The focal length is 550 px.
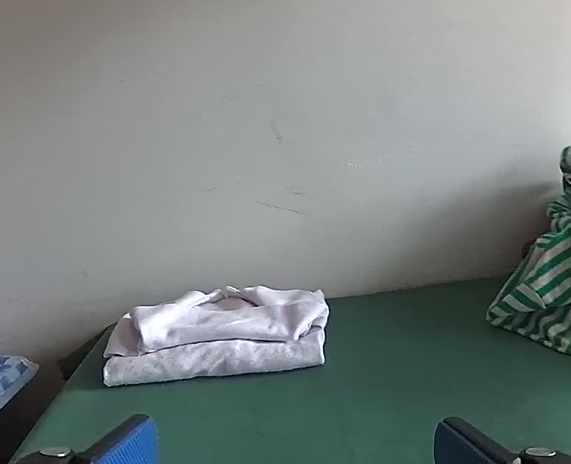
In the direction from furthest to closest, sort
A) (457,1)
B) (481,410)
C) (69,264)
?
(69,264) → (457,1) → (481,410)

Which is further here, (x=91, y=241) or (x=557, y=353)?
(x=91, y=241)

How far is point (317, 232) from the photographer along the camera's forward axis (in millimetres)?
717

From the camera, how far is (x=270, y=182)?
2.309 feet

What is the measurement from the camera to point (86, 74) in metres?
0.673

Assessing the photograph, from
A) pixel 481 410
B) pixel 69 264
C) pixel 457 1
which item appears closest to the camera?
pixel 481 410

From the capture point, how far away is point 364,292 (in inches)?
28.85

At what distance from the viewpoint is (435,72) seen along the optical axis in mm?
658

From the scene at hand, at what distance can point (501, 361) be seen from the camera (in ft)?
1.663

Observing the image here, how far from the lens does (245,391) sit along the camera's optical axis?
1.754 feet

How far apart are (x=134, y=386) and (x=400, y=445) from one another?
0.304 meters

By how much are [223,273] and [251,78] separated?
0.260m

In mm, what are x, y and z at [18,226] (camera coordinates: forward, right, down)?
(731, -390, -16)

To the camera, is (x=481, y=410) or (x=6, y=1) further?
(x=6, y=1)

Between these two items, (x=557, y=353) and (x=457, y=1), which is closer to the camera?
(x=557, y=353)

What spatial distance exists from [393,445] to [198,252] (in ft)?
1.325

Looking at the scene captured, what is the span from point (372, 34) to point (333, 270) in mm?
315

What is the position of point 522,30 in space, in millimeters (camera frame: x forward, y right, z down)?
(635, 305, -273)

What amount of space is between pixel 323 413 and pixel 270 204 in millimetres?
313

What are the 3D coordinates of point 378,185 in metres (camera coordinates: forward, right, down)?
(0.698, 0.120, -0.062)

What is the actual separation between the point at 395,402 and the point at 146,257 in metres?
0.411

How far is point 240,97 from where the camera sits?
678mm

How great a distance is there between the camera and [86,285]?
748mm
